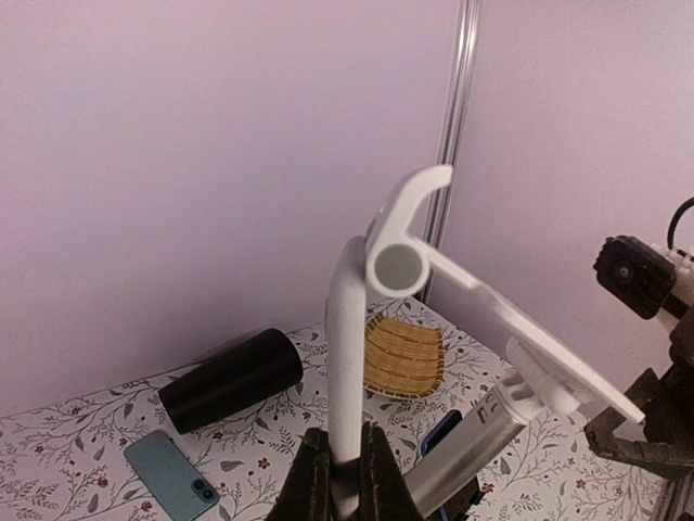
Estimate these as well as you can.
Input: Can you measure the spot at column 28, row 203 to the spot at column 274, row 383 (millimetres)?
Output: around 420mm
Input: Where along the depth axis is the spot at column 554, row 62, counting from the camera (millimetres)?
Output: around 516mm
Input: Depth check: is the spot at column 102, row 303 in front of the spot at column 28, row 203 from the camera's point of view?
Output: no
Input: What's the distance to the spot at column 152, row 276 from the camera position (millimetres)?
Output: around 485mm
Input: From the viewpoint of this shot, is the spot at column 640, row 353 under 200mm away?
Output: no
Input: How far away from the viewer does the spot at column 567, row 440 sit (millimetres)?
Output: around 491mm
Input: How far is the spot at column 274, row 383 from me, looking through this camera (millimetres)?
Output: around 516mm
